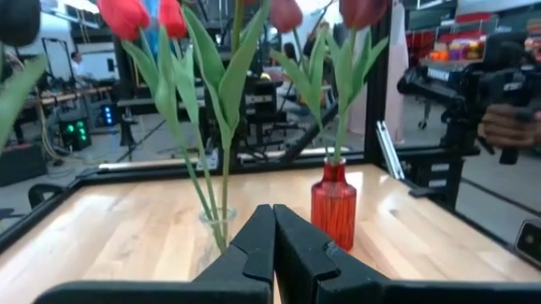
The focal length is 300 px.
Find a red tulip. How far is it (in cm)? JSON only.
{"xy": [124, 13], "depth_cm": 26.1}
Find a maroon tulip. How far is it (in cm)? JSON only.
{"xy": [284, 17], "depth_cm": 33.9}
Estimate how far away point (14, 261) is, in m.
0.443
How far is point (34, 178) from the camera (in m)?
3.399
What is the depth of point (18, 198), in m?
2.882
